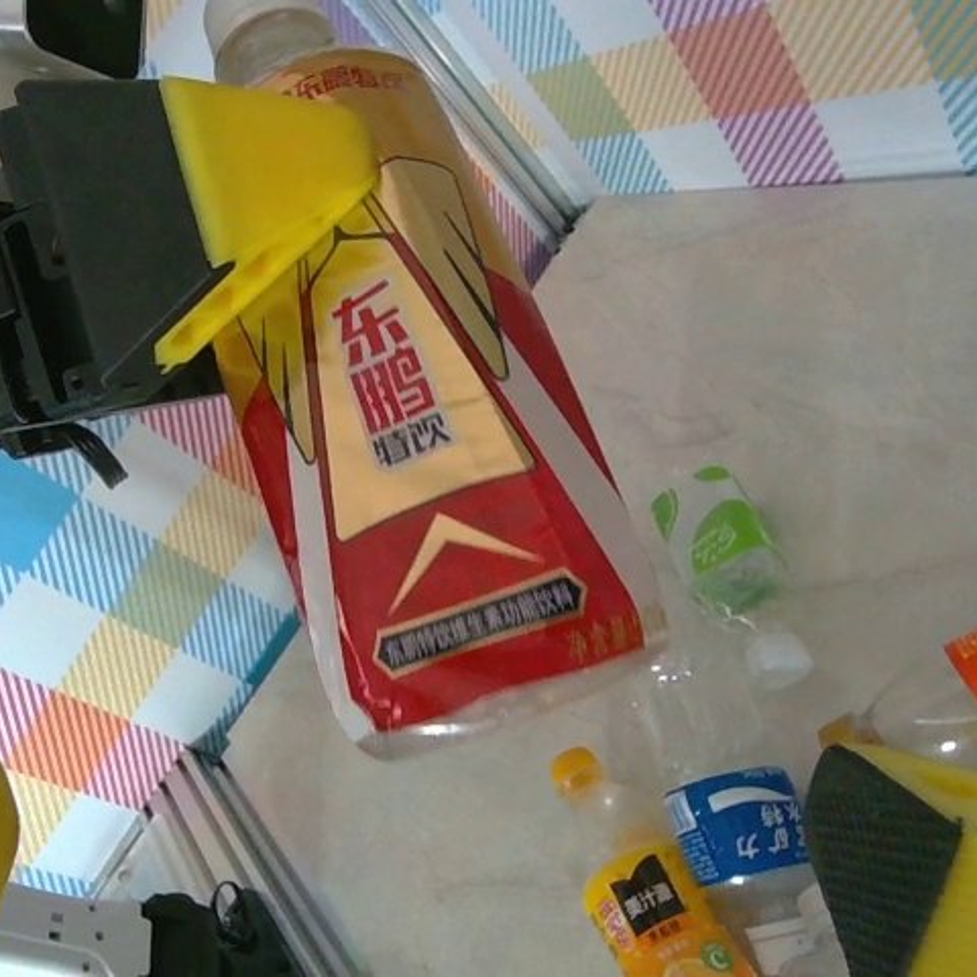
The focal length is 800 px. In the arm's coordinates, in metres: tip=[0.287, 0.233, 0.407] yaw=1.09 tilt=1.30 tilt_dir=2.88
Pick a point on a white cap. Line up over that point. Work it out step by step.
White cap: pixel (780, 660)
Spot straight below the gripper: right of the image
Error right in the image ≈ -0.022 m
Error up in the image ≈ 0.197 m
Image right, in the arm's axes = (cos(yaw), sin(yaw)) = (cos(1.09), sin(1.09)) = (0.462, 0.887)
Image up, in the arm's axes = (-sin(yaw), cos(yaw)) = (-0.887, 0.462)
Move = error right · image right + error up · image up = -0.022 · (0.462, 0.887) + 0.197 · (-0.887, 0.462) = (-0.185, 0.072) m
Goal = tip + move = (0.287, 0.233) + (-0.185, 0.072) = (0.102, 0.305) m
Length of the move = √((-0.185)² + 0.072²) = 0.199 m
Lined up to begin with (within 0.02 m)? 0.199 ≥ 0.02, so no
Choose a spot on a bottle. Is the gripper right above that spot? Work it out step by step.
Bottle: pixel (644, 900)
Spot straight below the gripper: right of the image
Error right in the image ≈ -0.122 m
Error up in the image ≈ 0.091 m
Image right, in the arm's axes = (cos(yaw), sin(yaw)) = (cos(1.09), sin(1.09)) = (0.462, 0.887)
Image up, in the arm's axes = (-sin(yaw), cos(yaw)) = (-0.887, 0.462)
Move = error right · image right + error up · image up = -0.122 · (0.462, 0.887) + 0.091 · (-0.887, 0.462) = (-0.137, -0.066) m
Goal = tip + move = (0.287, 0.233) + (-0.137, -0.066) = (0.150, 0.167) m
Length of the move = √((-0.137)² + (-0.066)²) = 0.152 m
Lined up (within 0.02 m)? 0.152 ≥ 0.02, so no
